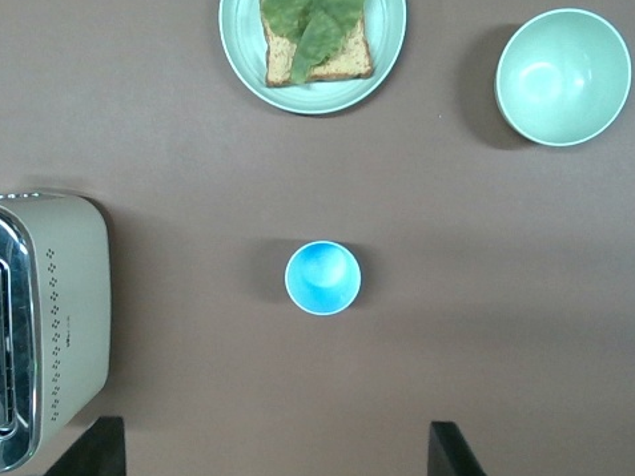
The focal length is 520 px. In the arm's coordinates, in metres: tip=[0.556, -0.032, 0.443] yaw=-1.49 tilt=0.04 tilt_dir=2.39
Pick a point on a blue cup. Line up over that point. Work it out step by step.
Blue cup: at (322, 271)
Going straight down, the gripper lands at: (312, 265)
Offset right in the picture ≈ 0.011 m
Offset up in the picture ≈ -0.008 m
Picture right, in the arm's axes = (cos(yaw), sin(yaw)) = (cos(-1.49), sin(-1.49)) = (0.081, -0.997)
Picture up, in the arm's axes = (-sin(yaw), cos(yaw)) = (0.997, 0.081)
Move = offset right · picture right + offset up · picture up = 0.011 · (0.081, -0.997) + (-0.008) · (0.997, 0.081) = (-0.007, -0.012) m
Target = tip + move = (0.556, -0.032) + (-0.007, -0.012) = (0.549, -0.044) m
Length of the move = √((-0.007)² + (-0.012)²) = 0.014 m
Lined up before the move (within 0.02 m)? 0.014 < 0.02, so yes
